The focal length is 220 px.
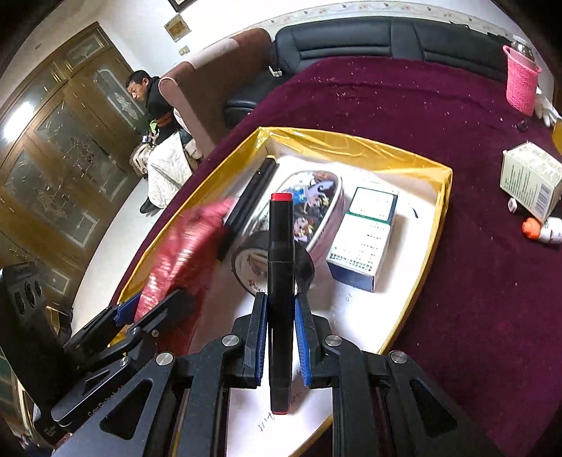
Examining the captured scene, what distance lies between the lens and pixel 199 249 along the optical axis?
0.493ft

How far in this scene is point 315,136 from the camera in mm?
199

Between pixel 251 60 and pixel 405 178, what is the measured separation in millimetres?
1567

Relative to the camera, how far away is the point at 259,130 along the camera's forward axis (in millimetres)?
237

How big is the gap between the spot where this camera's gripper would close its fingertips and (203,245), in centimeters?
6.9

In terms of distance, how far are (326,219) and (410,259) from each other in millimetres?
73

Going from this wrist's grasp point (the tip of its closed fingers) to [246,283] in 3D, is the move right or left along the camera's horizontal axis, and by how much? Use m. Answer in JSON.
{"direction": "left", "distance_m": 0.024}

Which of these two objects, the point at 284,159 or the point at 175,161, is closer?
the point at 284,159

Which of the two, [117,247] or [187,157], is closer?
[187,157]

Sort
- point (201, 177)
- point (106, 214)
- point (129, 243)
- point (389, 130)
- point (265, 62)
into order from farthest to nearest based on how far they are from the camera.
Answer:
point (106, 214), point (129, 243), point (265, 62), point (201, 177), point (389, 130)

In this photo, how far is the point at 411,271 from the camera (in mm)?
136

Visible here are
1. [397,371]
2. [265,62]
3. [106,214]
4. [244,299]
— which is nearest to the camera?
[397,371]

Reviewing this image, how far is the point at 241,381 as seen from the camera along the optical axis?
0.214 feet

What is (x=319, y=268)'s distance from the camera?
0.162m

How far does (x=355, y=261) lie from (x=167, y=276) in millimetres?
127

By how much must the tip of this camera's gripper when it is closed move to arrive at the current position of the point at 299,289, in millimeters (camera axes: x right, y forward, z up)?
(12, 1, 8)

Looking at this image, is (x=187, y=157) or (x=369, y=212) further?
(x=187, y=157)

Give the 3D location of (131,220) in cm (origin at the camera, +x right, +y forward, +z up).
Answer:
(-159.4, 195.3, 24.7)

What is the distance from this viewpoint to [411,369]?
0.057 m

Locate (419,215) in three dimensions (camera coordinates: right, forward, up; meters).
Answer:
(0.118, 0.151, 0.023)

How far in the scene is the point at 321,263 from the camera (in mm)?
162

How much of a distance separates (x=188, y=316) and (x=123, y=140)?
3085 millimetres

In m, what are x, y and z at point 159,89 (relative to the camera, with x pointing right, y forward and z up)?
(-0.677, 0.868, 0.884)

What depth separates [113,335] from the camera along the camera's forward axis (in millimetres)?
137

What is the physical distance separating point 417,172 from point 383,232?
0.231 ft

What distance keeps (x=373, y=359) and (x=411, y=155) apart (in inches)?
6.09

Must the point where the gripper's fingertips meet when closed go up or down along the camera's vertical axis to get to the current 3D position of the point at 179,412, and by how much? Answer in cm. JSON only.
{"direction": "down", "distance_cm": 2.2}
